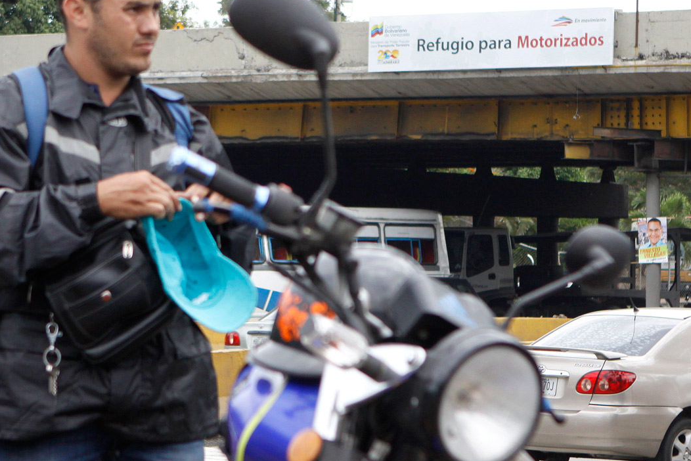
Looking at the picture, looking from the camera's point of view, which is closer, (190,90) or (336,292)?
(336,292)

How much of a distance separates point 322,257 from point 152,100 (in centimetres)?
79

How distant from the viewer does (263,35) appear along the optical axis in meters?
2.15

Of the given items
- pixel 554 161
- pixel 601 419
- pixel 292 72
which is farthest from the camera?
pixel 554 161

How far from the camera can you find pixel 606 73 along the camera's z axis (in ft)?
70.1

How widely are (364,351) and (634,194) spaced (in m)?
57.8

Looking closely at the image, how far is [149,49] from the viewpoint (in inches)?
108

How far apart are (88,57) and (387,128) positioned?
2163 cm

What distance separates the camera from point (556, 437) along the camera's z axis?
939 cm

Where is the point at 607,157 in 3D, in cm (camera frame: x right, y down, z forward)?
(515, -143, 2360)

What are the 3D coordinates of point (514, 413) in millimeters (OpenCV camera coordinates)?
(283, 306, 1997)

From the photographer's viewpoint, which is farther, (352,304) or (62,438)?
(62,438)

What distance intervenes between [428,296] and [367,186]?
32.5 meters

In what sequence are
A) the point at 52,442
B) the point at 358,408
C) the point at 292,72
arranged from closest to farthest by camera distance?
the point at 358,408 < the point at 52,442 < the point at 292,72

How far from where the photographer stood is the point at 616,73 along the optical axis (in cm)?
2125

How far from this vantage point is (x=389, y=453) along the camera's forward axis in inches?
80.5

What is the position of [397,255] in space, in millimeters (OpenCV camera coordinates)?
(99, 47, 2271)

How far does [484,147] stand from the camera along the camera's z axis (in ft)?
97.5

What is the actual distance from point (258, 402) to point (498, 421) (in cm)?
48

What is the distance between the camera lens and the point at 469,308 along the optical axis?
7.41 ft

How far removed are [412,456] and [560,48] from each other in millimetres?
19750

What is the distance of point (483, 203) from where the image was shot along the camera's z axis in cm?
3641

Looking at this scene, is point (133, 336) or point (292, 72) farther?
point (292, 72)
